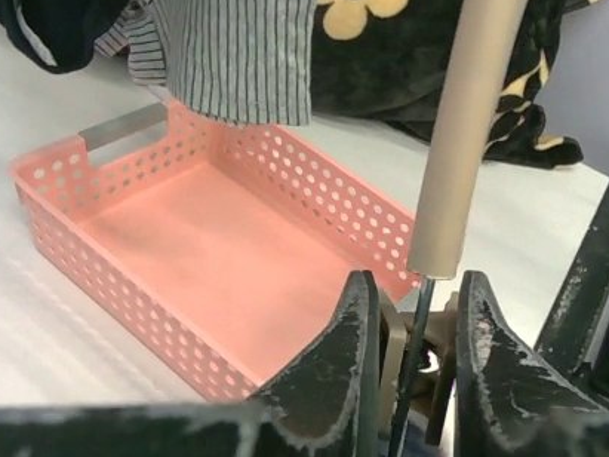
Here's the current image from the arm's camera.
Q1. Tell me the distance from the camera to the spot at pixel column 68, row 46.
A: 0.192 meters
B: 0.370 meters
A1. B

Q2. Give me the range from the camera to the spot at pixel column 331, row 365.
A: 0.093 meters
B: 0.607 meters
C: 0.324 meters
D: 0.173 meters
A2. A

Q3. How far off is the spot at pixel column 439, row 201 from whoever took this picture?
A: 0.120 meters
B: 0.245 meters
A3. A

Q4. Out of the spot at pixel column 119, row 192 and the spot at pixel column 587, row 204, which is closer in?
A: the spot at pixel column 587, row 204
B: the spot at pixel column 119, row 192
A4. B

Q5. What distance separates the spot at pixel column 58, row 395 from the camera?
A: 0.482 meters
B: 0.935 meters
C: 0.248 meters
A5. A

